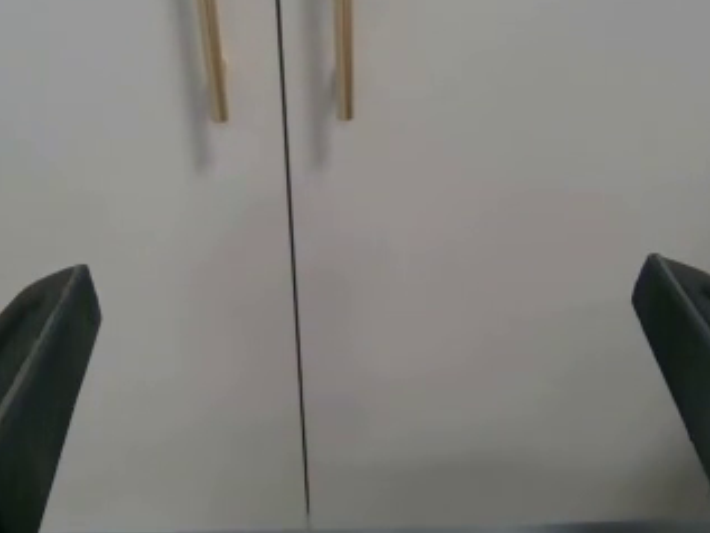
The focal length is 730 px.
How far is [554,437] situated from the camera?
670 mm

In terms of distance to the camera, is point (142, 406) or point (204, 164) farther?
point (142, 406)

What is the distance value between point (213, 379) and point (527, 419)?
28.0 cm

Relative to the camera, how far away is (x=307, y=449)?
0.667 metres

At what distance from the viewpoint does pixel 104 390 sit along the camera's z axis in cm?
61.2

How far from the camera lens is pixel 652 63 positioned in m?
0.487

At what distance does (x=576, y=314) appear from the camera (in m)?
0.595

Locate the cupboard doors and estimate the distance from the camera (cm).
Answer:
(498, 175), 52.4 cm

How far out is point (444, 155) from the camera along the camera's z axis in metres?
0.513

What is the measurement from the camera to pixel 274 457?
669mm

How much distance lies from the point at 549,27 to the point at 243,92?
0.196m

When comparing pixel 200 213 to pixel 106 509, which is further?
pixel 106 509

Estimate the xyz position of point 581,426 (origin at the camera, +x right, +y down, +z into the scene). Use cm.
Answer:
(20.4, 14.6, 66.4)

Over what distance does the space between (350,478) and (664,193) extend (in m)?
0.371

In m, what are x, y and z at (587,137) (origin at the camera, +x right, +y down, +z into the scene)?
(0.158, -0.087, 0.512)

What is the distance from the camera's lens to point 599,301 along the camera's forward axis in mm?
588

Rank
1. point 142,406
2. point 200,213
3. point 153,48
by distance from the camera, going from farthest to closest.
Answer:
point 142,406 → point 200,213 → point 153,48

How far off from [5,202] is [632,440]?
0.569 metres
